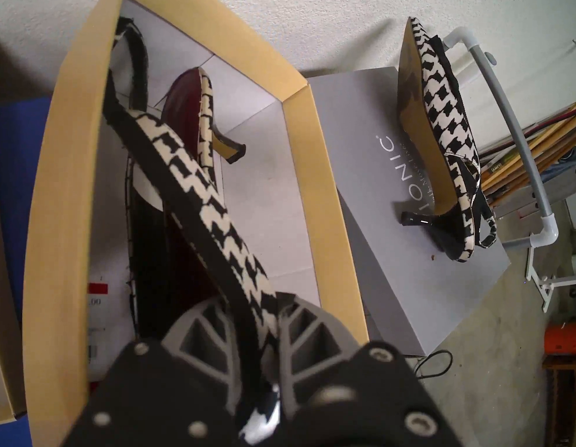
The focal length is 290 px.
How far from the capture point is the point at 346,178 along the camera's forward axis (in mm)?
254

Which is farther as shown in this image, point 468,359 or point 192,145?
point 468,359

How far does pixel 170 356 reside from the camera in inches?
2.82

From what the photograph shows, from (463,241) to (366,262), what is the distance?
0.082 metres

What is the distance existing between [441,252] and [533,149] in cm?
146.2

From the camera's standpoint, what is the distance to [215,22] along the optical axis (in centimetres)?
14.3

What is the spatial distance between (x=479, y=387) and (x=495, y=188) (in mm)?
1292

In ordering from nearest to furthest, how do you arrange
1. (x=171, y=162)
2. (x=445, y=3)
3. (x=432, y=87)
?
(x=171, y=162) → (x=432, y=87) → (x=445, y=3)

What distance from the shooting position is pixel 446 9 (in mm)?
319

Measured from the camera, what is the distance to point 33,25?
170 millimetres

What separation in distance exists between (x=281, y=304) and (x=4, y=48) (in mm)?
311

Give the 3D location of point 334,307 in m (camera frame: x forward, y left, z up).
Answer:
(0.173, -0.029, -0.051)

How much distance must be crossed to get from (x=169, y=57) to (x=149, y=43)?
0.048ft

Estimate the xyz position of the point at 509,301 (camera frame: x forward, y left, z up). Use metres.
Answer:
(2.052, -1.721, -0.605)

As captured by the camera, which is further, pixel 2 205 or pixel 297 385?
pixel 2 205

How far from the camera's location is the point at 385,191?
0.269 m

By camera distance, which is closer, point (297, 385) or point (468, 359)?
point (297, 385)

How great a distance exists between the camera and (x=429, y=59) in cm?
23.7

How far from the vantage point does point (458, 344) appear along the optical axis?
1.695 metres

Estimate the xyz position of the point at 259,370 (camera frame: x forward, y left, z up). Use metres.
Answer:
(0.089, 0.009, -0.047)

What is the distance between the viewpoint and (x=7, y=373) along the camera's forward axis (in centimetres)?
11.2

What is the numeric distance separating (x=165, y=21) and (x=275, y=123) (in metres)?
0.109

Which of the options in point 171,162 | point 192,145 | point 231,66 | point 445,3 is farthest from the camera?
point 445,3
